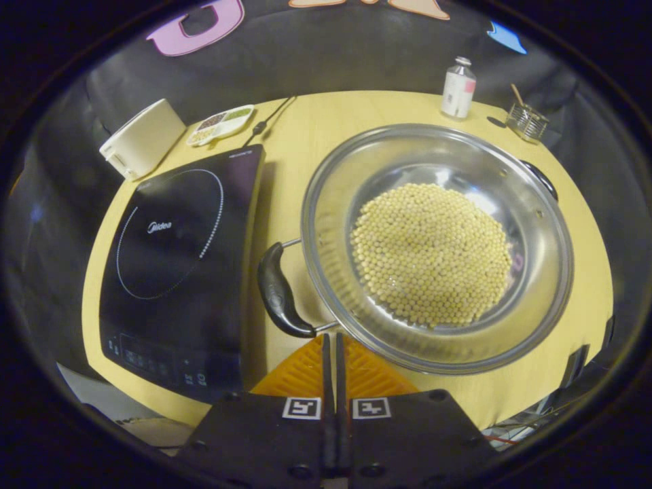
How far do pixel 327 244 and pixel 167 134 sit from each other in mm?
565

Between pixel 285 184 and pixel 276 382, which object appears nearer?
pixel 276 382

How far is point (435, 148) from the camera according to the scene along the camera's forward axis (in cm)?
22.1

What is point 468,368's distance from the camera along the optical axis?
0.352 ft

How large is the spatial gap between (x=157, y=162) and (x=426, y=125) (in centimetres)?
56.1

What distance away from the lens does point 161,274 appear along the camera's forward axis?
0.611 ft

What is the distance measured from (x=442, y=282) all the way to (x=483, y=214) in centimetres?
12.1

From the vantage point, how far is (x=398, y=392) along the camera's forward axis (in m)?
0.071

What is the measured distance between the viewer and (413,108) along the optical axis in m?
0.371

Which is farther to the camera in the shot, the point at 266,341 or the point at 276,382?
the point at 266,341

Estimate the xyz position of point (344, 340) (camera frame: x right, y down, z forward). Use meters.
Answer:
(0.012, 0.072, 0.131)

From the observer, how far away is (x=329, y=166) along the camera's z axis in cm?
20.6

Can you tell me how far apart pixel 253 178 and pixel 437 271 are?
0.233 meters

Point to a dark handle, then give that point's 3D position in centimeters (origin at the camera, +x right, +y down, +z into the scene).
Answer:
(278,292), at (-3.6, 4.0, 15.4)

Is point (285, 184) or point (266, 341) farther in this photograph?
point (285, 184)

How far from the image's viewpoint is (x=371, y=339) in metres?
0.132

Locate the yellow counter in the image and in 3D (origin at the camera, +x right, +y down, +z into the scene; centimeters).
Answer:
(303, 129), at (-4.3, -25.0, 36.2)

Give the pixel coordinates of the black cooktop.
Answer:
(178, 265)

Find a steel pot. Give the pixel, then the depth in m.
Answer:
(439,244), 0.216 m

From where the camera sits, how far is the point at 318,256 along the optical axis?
16.1 centimetres

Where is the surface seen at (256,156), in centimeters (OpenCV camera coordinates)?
(-9.1, -13.0, 25.2)
